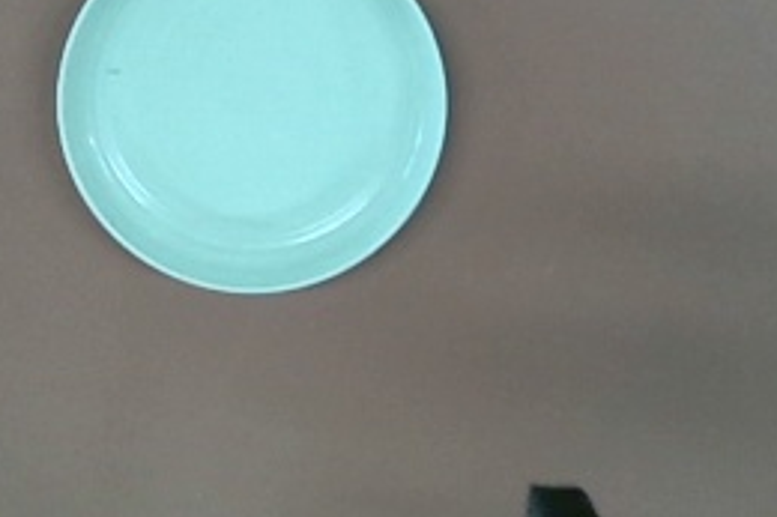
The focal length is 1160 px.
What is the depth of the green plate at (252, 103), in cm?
59.8
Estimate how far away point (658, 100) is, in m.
0.610
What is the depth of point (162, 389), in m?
0.655
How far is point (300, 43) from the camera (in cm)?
60.2
